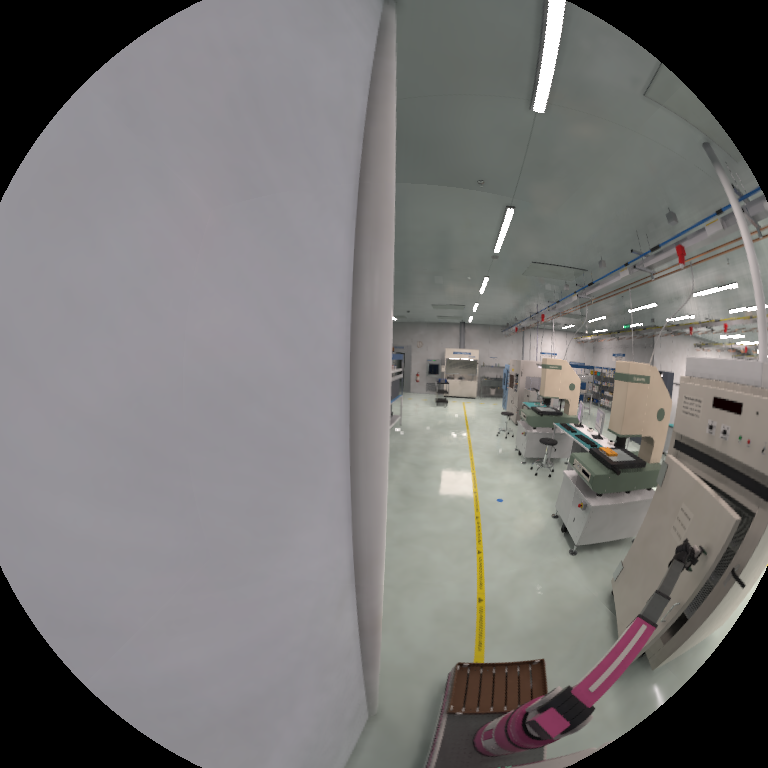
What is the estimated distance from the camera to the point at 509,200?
6.103ft

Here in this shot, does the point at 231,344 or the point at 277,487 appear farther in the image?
the point at 277,487

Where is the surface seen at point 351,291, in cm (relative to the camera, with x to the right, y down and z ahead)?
(-3.6, -10.3, 27.1)

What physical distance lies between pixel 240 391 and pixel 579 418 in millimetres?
4636

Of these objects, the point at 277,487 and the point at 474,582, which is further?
the point at 474,582

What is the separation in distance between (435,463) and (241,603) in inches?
173.71

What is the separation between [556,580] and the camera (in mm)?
1404

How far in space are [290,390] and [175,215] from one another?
13.8 centimetres

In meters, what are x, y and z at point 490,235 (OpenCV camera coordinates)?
(1.369, -1.909, 2.714)

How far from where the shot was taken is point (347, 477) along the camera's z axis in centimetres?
29.0

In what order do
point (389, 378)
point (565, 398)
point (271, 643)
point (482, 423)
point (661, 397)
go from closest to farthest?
1. point (271, 643)
2. point (389, 378)
3. point (661, 397)
4. point (565, 398)
5. point (482, 423)

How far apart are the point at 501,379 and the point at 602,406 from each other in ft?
17.107

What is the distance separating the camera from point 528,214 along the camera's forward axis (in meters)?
2.023

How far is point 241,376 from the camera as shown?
0.428 feet

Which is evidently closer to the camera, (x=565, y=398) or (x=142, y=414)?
(x=142, y=414)

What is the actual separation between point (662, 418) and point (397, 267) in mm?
4608

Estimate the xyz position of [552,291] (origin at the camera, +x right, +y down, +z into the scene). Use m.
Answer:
(3.772, -2.071, 4.614)

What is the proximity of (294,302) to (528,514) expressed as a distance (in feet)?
11.165

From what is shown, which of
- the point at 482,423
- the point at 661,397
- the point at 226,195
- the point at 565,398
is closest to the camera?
the point at 226,195

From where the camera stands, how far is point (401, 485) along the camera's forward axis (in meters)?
3.459

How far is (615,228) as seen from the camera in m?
1.645

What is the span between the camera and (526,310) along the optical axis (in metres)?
7.044

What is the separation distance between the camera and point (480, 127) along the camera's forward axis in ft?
3.316
